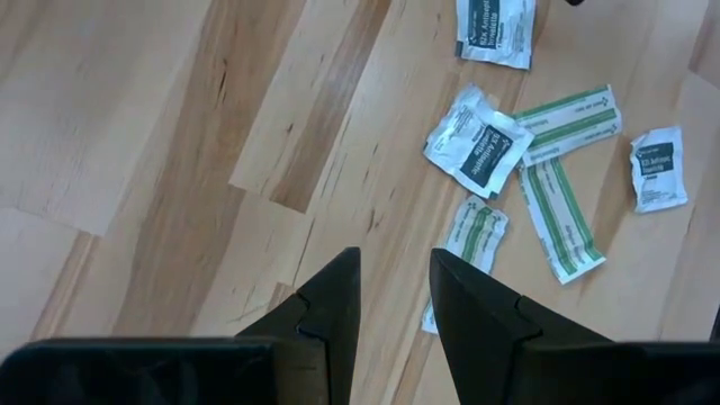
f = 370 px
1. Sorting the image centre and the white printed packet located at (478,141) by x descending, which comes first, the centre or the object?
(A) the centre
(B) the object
(B) the object
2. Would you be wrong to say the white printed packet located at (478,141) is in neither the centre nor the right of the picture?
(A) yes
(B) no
(A) yes
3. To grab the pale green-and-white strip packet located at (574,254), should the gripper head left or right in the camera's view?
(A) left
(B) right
(B) right
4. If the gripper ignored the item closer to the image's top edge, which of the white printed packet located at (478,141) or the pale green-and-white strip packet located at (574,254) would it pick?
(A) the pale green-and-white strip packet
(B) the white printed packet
(A) the pale green-and-white strip packet
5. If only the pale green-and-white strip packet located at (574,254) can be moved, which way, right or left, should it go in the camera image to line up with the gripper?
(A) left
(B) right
(A) left
